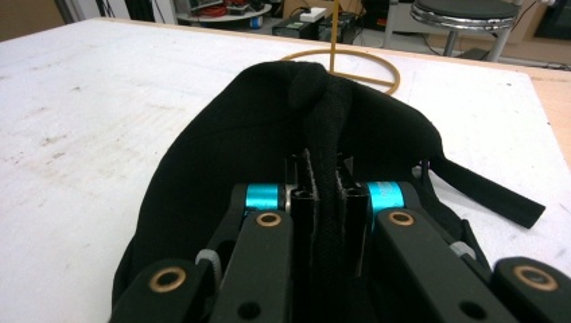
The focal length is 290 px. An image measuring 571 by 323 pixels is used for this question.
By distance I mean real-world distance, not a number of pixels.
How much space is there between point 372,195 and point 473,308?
0.040 metres

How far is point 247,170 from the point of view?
124 millimetres

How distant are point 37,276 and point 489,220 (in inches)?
10.55

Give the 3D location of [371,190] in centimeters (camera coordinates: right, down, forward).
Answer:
(2.5, 0.9, 8.7)

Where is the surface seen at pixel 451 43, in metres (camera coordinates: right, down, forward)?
(0.604, -0.427, 1.056)

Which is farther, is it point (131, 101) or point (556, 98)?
point (556, 98)

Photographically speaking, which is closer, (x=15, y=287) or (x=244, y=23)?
(x=15, y=287)

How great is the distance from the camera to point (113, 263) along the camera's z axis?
165mm

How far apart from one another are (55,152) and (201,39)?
312mm

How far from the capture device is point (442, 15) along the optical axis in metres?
0.905

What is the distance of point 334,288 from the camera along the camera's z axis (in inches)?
3.30

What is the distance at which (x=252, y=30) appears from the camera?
2.788 meters

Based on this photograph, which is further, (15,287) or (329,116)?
(15,287)

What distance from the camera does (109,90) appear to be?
1.118 feet

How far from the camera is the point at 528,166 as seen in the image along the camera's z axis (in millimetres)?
224

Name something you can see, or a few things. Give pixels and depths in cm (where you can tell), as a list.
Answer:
- cap (270, 121)
- black strap (485, 191): 18.9 cm

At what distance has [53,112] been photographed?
30.3 centimetres

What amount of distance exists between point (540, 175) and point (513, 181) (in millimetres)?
24
